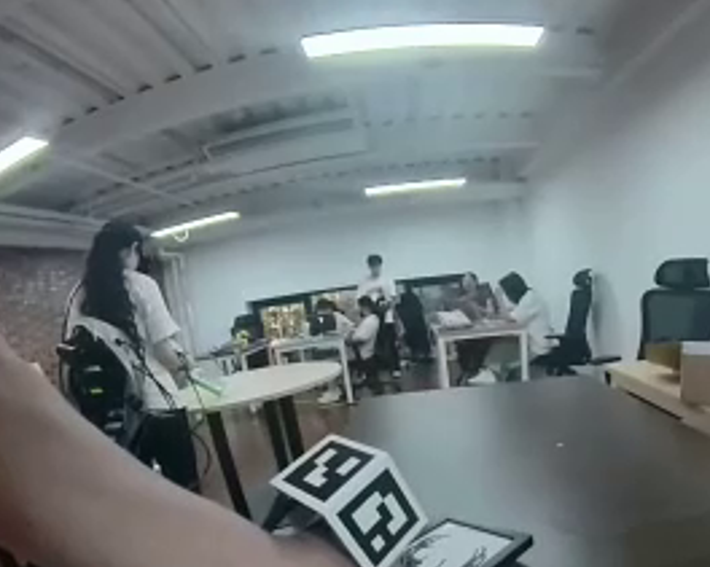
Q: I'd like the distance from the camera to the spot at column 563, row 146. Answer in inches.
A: 137.5 in.
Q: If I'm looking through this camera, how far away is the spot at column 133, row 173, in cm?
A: 418.7 cm.
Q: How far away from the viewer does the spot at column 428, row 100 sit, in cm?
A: 372.8 cm.
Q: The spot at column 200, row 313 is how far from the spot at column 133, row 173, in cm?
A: 187.5 cm.
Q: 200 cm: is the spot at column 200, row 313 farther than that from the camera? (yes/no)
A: Yes.
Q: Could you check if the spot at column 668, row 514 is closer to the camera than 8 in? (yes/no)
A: No.
